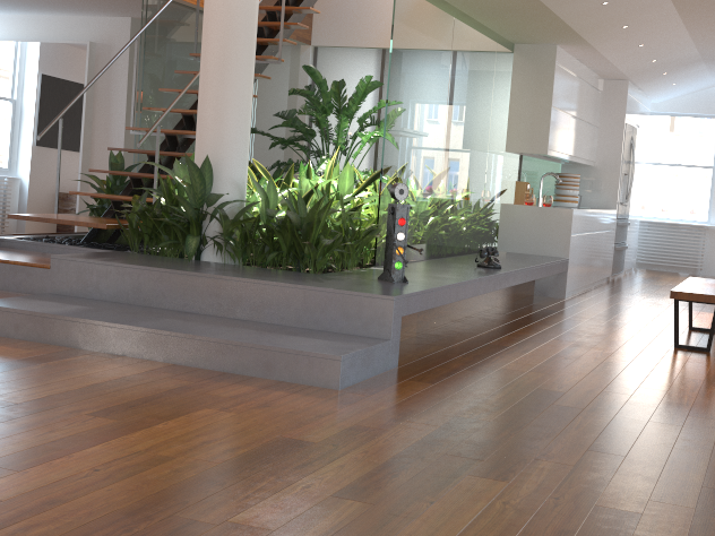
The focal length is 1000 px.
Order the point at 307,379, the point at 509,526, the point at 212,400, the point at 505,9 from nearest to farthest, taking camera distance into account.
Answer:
the point at 509,526 < the point at 212,400 < the point at 307,379 < the point at 505,9

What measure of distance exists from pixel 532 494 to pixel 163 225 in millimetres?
3731

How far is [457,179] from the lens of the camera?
7.93 metres

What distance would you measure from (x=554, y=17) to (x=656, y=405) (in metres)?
3.88

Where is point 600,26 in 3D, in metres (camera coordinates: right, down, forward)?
(1.99, -1.98, 8.10)

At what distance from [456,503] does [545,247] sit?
20.5ft

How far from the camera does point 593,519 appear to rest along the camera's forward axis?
9.54ft

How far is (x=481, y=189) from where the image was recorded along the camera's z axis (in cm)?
857

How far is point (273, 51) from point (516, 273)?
116 inches

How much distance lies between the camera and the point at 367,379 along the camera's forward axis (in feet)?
15.5

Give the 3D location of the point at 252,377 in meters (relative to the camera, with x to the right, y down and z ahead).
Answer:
(-0.47, 0.50, 4.61)

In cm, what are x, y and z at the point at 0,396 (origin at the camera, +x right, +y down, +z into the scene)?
(-136, 49, 393)

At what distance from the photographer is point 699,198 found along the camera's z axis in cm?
1337

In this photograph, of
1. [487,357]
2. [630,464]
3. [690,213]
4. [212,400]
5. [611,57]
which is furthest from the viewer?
[690,213]

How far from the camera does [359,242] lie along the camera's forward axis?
6.16 metres

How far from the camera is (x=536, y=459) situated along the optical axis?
11.5ft

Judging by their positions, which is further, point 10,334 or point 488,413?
point 10,334

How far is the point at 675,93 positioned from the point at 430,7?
273 inches

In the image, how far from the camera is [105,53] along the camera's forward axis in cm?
1020

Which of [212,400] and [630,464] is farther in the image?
[212,400]

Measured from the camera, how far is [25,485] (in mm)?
2902

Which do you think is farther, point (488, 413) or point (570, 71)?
point (570, 71)

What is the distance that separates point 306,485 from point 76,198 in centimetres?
781
